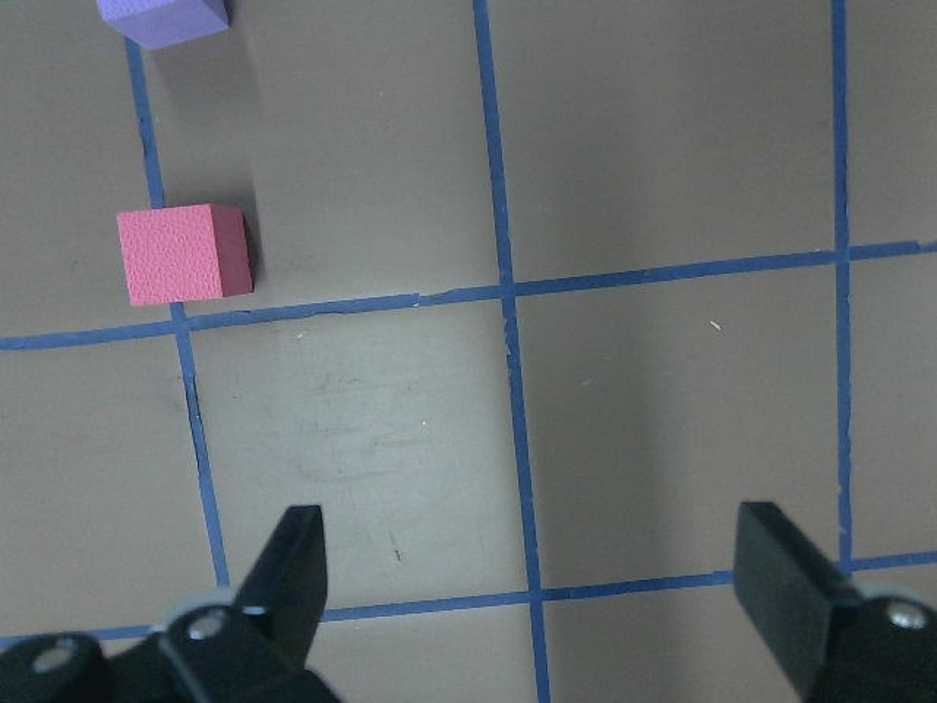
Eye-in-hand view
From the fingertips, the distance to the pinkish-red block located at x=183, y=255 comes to 0.351 m.
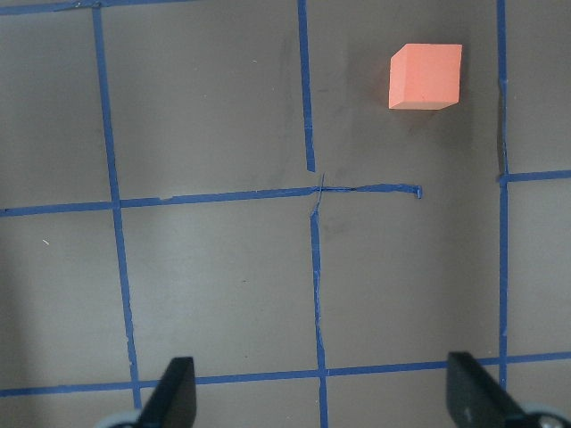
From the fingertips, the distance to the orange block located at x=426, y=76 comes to 0.370 m.
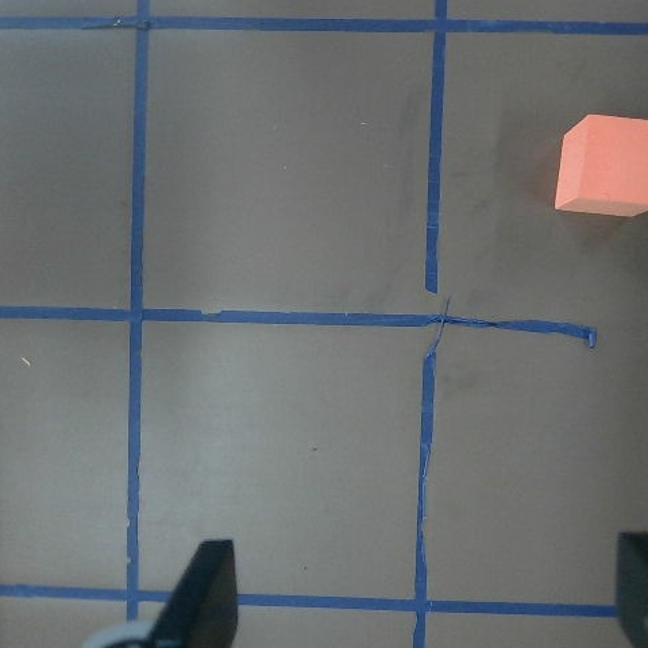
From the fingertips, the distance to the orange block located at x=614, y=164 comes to 0.368 m.
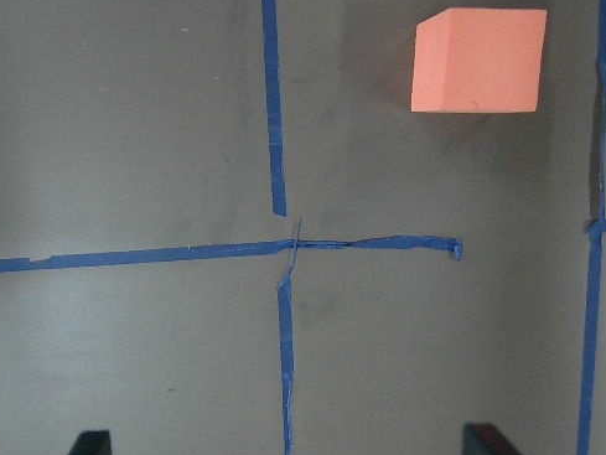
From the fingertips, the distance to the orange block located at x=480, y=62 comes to 0.281 m.
